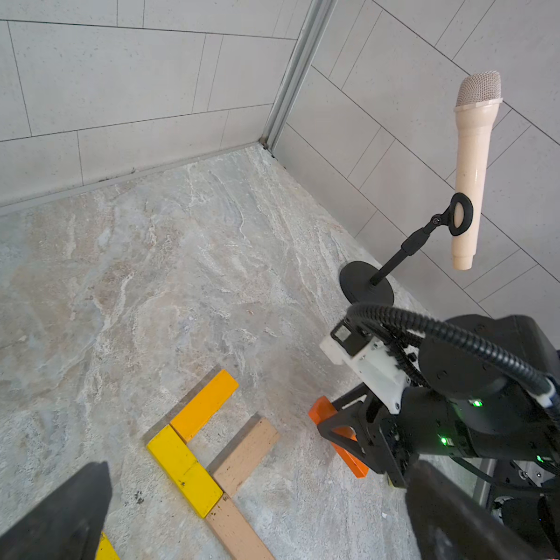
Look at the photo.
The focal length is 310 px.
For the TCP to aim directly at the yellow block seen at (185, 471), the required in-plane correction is 7.5 centimeters left and 21.3 centimeters down.
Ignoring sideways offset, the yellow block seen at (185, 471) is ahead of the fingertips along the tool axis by 15.0 centimeters.
